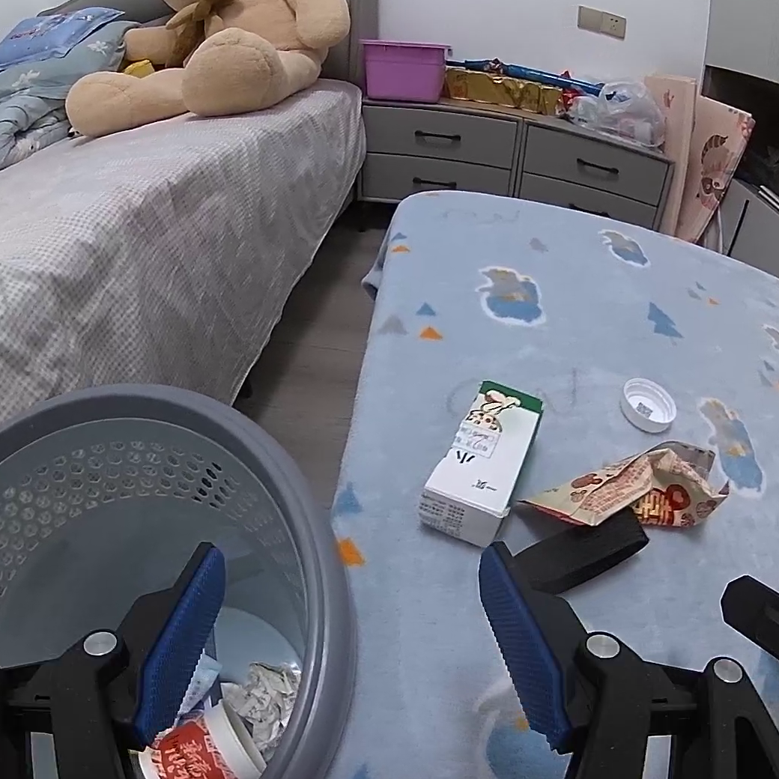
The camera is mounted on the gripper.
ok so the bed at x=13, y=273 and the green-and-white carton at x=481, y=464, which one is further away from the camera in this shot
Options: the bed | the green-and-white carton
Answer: the bed
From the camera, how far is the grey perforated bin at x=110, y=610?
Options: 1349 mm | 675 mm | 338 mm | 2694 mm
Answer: 338 mm
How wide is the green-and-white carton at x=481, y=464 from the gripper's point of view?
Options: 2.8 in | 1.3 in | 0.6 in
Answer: 1.3 in
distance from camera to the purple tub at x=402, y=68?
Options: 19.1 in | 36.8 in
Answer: 36.8 in
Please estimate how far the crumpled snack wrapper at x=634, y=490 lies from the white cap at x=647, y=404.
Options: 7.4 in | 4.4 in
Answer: 4.4 in
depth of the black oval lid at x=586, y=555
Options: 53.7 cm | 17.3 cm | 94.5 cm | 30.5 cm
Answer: 17.3 cm
